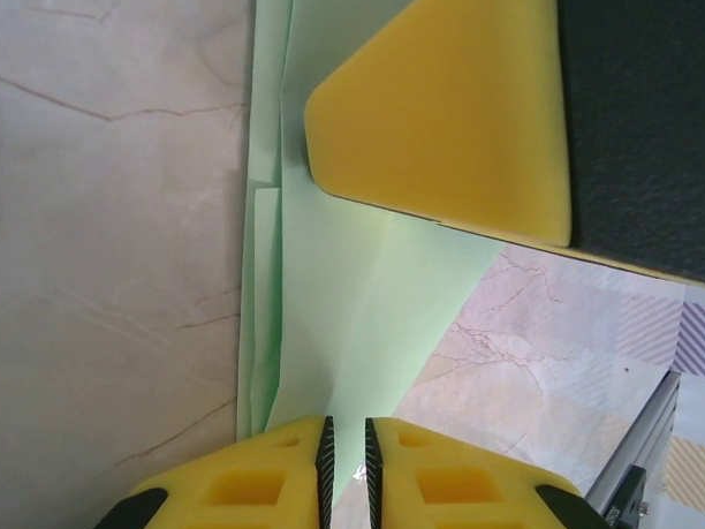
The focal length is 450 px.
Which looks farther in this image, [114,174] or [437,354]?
[437,354]

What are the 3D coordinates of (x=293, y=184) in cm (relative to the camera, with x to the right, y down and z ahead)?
(-1.1, -1.5, 8.3)

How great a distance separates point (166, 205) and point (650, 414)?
512 mm

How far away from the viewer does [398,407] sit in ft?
0.39

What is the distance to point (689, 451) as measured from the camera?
0.57 m

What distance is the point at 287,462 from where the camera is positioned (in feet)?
0.23

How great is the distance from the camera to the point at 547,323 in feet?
0.62

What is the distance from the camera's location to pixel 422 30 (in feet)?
0.18

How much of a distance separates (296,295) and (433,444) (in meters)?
0.04

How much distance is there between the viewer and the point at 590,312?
23.4cm

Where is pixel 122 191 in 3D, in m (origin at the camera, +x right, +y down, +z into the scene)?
(-0.032, -0.010, 0.061)

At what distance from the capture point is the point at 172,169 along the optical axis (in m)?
0.07

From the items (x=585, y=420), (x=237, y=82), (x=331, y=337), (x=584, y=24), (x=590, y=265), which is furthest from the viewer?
(x=585, y=420)

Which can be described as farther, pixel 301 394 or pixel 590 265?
pixel 590 265

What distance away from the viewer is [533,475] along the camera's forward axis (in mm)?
65

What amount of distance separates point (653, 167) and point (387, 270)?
6.5 cm

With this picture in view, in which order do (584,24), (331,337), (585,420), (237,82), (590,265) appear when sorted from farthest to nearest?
1. (585,420)
2. (590,265)
3. (331,337)
4. (237,82)
5. (584,24)

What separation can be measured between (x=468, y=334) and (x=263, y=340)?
7.8cm

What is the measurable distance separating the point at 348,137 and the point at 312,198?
0.078 ft

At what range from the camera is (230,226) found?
75 millimetres

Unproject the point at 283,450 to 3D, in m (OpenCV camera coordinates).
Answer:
(-0.011, 0.030, 0.073)

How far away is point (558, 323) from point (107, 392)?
0.610ft

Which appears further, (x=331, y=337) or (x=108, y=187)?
(x=331, y=337)
